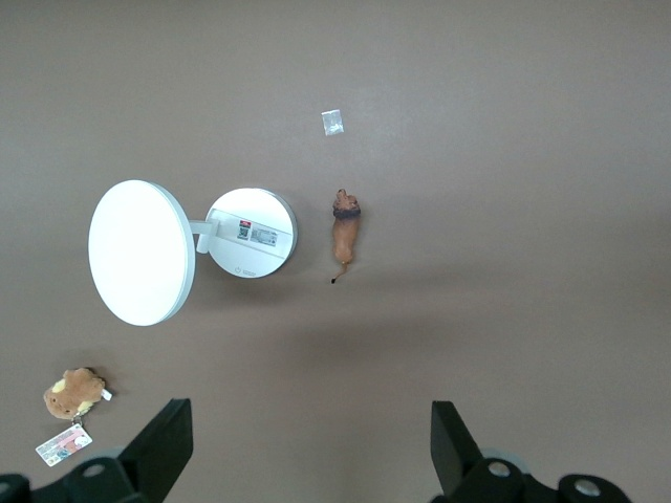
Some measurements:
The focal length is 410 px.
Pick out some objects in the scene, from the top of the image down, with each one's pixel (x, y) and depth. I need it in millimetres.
brown animal figurine: [346, 208]; 478 mm
white round lamp: [143, 244]; 319 mm
brown plush keychain: [72, 396]; 583 mm

